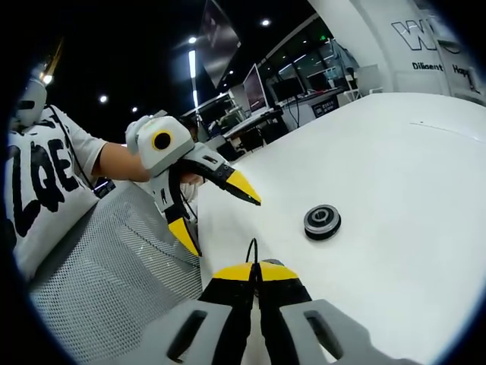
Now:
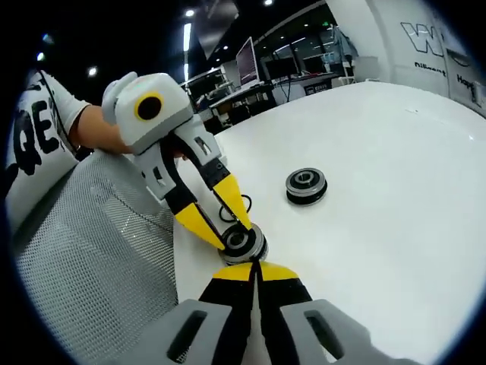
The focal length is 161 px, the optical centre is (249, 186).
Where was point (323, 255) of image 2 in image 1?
[338, 283]
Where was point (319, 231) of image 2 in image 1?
[334, 263]
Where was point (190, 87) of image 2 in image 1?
[200, 113]
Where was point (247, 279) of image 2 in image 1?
on the gripper
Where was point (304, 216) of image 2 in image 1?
[323, 250]
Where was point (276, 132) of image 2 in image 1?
[291, 163]
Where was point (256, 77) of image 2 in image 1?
[264, 103]
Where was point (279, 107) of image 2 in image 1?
[289, 135]
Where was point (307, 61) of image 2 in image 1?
[311, 78]
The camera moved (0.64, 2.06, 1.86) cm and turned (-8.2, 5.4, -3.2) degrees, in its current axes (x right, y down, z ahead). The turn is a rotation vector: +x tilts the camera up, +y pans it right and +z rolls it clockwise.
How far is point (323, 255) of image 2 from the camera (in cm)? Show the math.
Match in image 1: (338, 283)
Lens distortion: too large to triangulate
Estimated depth: about 10.7 cm
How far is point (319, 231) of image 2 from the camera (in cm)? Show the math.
Match in image 1: (334, 263)
Lens distortion: too large to triangulate
Estimated depth: about 12.5 cm
